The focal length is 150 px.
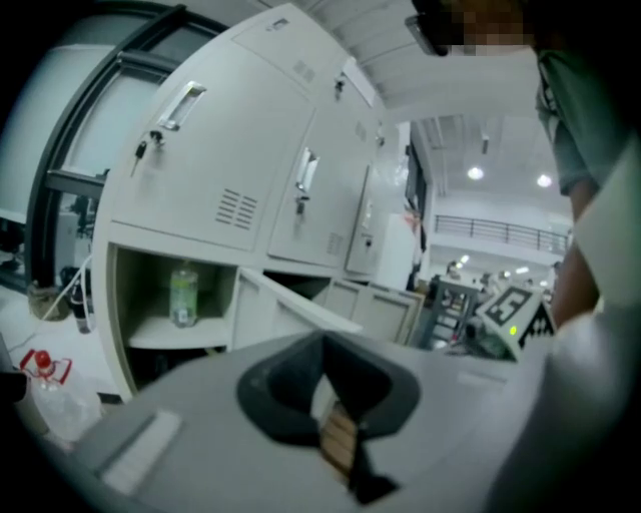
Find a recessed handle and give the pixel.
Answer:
(180, 105)

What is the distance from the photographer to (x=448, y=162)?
3.80m

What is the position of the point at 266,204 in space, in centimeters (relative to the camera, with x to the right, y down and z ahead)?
(-11.3, -10.6, 29.0)

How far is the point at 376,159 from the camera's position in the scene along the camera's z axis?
55.6 cm

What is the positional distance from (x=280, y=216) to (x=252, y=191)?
0.255 feet

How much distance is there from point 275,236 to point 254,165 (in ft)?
0.50

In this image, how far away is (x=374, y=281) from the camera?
2.348ft

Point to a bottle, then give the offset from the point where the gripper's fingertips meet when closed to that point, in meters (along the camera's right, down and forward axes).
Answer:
(183,294), offset (-0.332, 0.035, 0.165)

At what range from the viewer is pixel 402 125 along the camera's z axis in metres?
1.88

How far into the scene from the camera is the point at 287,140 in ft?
0.94

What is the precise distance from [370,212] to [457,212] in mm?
7224

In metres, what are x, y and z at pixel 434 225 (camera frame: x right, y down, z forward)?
(4.790, -1.314, 5.506)

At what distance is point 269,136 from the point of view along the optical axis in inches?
10.15

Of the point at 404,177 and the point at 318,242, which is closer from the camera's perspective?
the point at 318,242

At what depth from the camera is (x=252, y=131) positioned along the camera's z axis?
0.760ft

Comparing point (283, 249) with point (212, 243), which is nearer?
point (212, 243)

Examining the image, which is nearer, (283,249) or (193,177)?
(193,177)

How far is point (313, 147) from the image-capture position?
0.34m

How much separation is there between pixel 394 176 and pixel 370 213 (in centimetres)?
36.4
